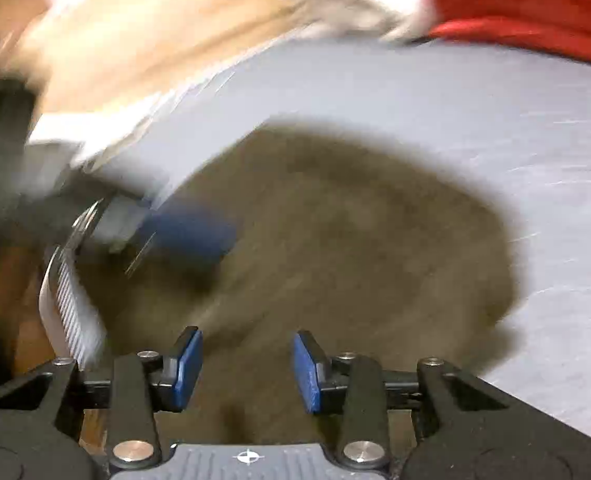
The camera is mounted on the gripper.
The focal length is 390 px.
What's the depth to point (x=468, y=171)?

45.8 centimetres.

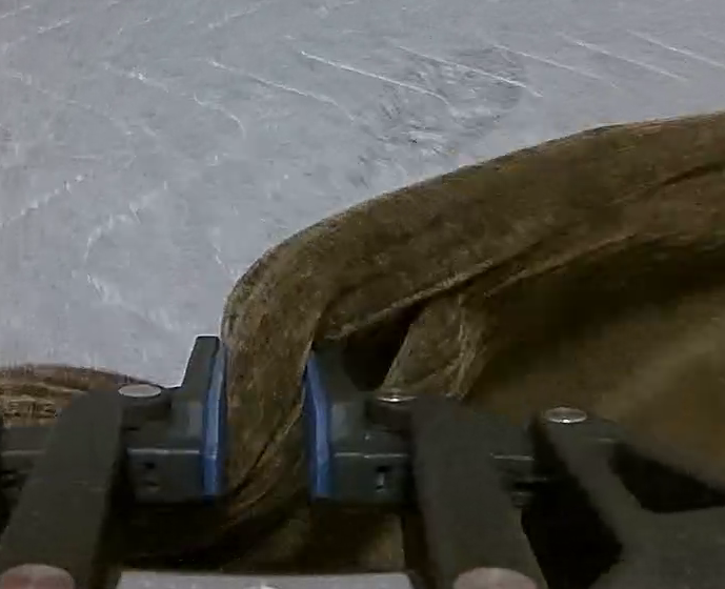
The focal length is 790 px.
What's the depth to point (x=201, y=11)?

43.9 centimetres.

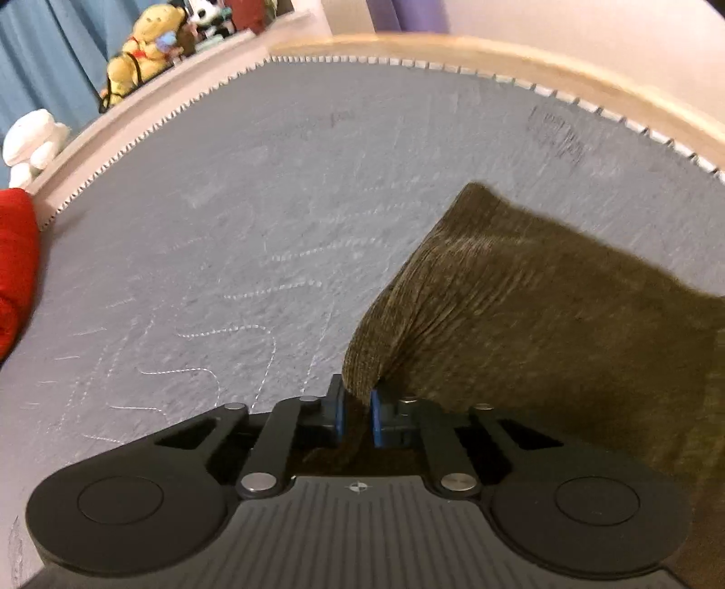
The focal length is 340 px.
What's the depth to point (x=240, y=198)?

35.7 centimetres.

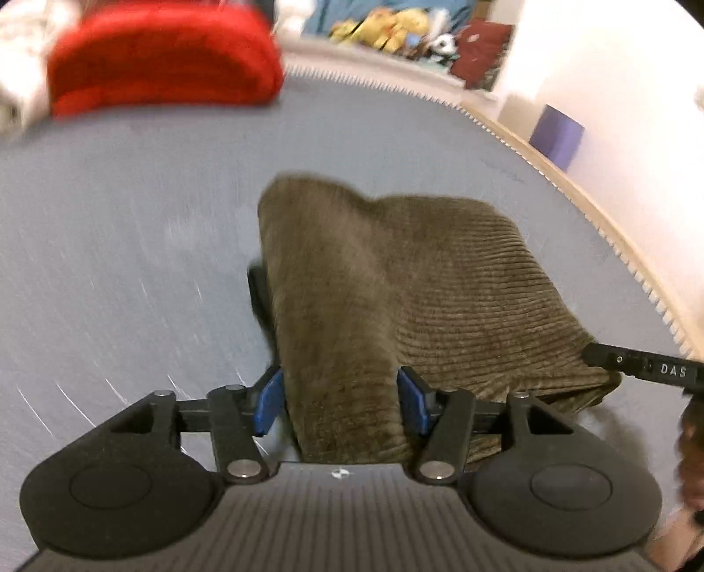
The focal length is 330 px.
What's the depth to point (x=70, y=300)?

15.2 centimetres.

